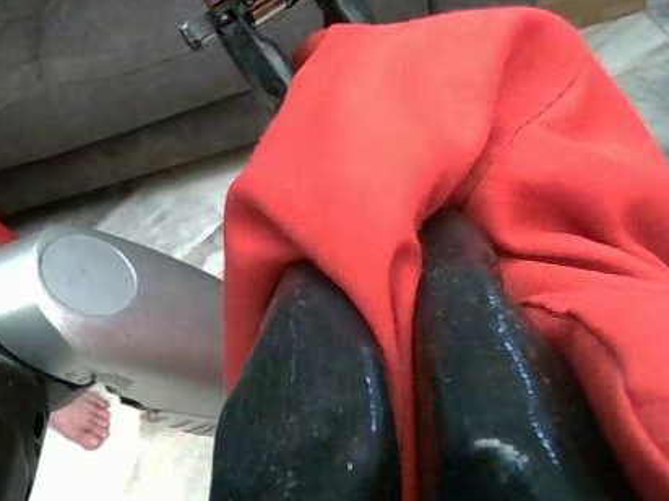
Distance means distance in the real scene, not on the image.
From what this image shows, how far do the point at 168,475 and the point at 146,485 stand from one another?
3.7 centimetres

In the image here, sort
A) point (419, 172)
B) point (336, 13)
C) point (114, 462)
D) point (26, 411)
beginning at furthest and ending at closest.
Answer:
point (114, 462) → point (336, 13) → point (26, 411) → point (419, 172)

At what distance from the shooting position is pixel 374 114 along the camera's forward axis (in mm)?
85

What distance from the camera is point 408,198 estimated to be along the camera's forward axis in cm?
7.3

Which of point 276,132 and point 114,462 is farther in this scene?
point 114,462

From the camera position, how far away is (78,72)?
1.124 meters

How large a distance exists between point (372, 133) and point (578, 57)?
0.047 m

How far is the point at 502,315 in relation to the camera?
2.39 inches

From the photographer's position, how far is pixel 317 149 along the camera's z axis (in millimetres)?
80

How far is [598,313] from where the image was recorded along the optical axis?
0.064m

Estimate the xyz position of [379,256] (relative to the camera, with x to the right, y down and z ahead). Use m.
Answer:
(0.004, 0.001, 0.065)

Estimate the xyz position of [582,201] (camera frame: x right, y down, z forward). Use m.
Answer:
(0.035, -0.007, 0.094)

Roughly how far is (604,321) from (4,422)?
0.787 ft

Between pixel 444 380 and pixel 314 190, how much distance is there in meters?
0.027

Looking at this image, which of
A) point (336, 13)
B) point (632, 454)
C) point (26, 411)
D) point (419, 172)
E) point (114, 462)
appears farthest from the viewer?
point (114, 462)

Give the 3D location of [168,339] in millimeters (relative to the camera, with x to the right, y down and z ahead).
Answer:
(-82, 44, 316)

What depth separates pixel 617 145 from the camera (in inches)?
4.18

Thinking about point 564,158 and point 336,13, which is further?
point 336,13

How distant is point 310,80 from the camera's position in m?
0.093

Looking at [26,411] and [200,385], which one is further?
[200,385]

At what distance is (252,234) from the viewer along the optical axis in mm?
76

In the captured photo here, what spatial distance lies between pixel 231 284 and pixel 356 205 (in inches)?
0.79
